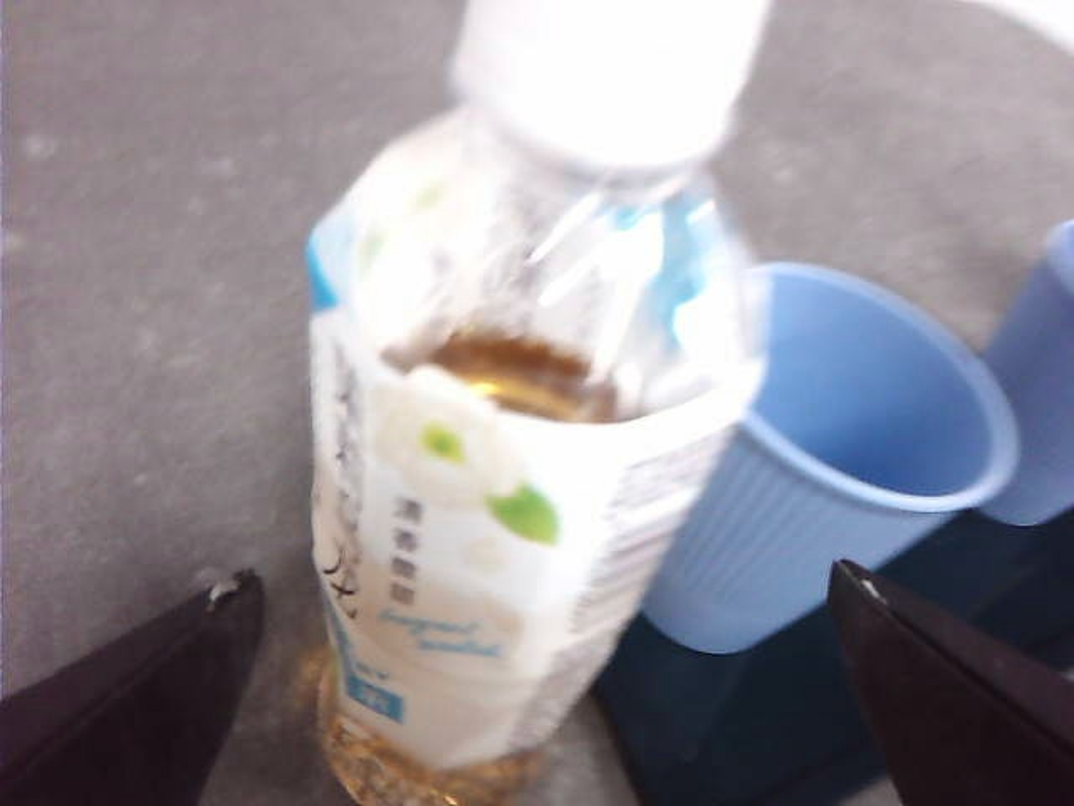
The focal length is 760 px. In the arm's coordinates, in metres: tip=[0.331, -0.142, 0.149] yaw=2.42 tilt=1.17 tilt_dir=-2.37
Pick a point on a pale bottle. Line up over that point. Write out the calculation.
Pale bottle: at (505, 556)
Spot straight below the gripper: (555, 586)
Offset right in the picture ~ -0.010 m
Offset up in the picture ~ -0.006 m, ignoring height (the point only appears above the landing spot because of the viewpoint)
Picture right, in the arm's axes = (cos(yaw), sin(yaw)) = (cos(2.42), sin(2.42)) = (-0.751, 0.661)
Picture up, in the arm's axes = (-sin(yaw), cos(yaw)) = (-0.661, -0.751)
Move = offset right * picture right + offset up * picture up = -0.010 * (-0.751, 0.661) + (-0.006) * (-0.661, -0.751) = (0.011, -0.002) m
Goal = tip + move = (0.331, -0.142) + (0.011, -0.002) = (0.342, -0.144) m
Length of the move = sqrt(0.011**2 + (-0.002)**2) = 0.011 m
Lined up already (within 0.02 m)? 0.011 < 0.02, so yes
